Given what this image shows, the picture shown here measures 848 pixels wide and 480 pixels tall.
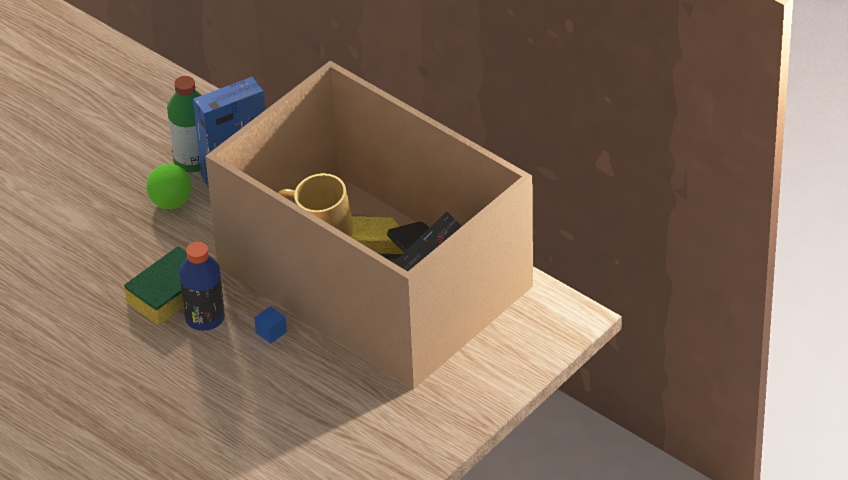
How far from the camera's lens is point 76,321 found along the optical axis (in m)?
4.52

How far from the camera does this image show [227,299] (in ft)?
14.91

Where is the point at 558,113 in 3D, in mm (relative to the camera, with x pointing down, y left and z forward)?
(-197, -210, 4935)

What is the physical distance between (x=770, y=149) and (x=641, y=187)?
1.043 feet

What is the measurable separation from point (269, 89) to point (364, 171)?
827 millimetres

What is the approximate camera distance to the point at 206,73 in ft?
18.24

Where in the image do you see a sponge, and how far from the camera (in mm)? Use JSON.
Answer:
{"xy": [158, 288], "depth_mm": 4513}

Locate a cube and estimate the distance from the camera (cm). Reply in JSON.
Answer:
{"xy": [270, 324], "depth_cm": 446.3}

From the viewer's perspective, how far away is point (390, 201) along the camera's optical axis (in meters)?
4.66

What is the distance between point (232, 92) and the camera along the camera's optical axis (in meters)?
4.62

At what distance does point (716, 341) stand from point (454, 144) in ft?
2.45

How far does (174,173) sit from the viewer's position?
182.71 inches

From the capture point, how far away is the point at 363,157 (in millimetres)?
4640

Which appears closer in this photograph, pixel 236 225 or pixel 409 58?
pixel 236 225

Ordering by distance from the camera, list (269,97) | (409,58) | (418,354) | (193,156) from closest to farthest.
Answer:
(418,354), (193,156), (409,58), (269,97)

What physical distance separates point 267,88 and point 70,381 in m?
1.14

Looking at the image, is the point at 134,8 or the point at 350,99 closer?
the point at 350,99

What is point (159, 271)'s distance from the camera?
4.54 metres

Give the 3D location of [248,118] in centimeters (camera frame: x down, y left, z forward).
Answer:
(-17.8, 25.8, 464.0)
